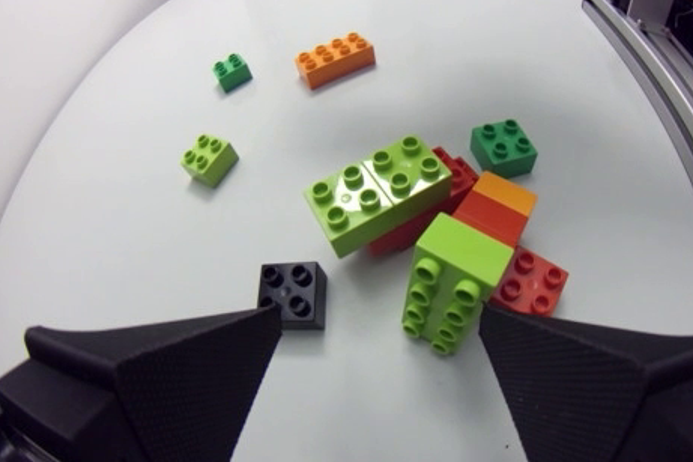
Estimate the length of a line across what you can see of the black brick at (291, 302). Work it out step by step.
Real size ≈ 3.3 cm
Edges: (291, 329), (293, 262)
Size in pixels = √((293 - 291)² + (329 - 262)²) = 67 px
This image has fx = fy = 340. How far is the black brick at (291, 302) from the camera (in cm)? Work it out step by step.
Distance = focal length × real size / size in pixels = 340 × 3.3 / 67 = 16.7 cm
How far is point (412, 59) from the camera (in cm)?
27.5
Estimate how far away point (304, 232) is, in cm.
20.1
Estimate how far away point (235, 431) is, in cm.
7.5
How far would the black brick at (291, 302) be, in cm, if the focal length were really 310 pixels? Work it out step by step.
Distance = focal length × real size / size in pixels = 310 × 3.3 / 67 = 15.3 cm
